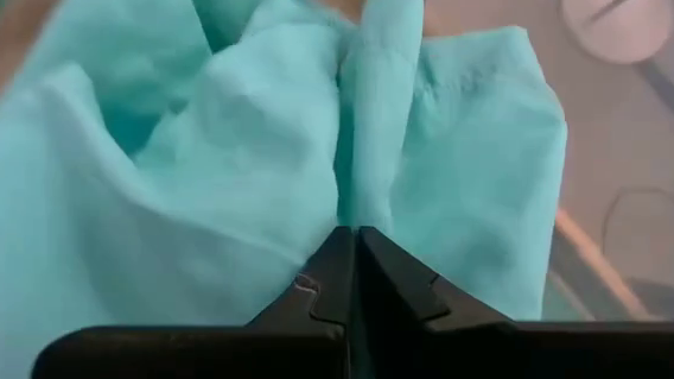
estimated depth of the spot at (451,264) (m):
0.114
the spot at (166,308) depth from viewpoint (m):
0.107
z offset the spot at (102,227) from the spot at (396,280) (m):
0.038
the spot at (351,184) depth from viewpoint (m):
0.119
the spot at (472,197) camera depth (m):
0.125
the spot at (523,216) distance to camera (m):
0.120
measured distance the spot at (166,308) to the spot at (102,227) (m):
0.031
